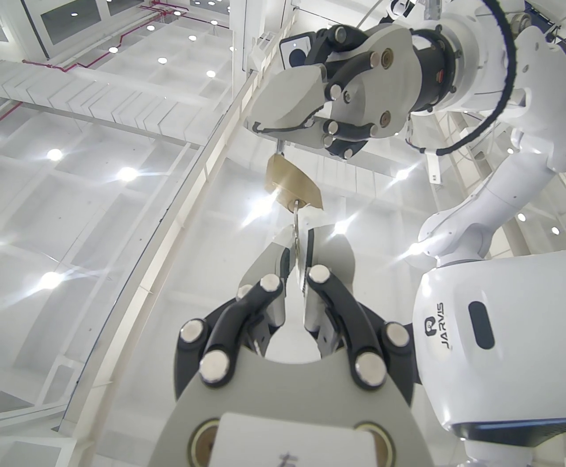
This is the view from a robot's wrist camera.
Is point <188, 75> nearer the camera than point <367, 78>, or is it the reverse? Point <367, 78> is closest.
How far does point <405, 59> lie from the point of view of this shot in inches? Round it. Its depth is about 6 in.
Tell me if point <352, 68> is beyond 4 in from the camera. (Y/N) Y.
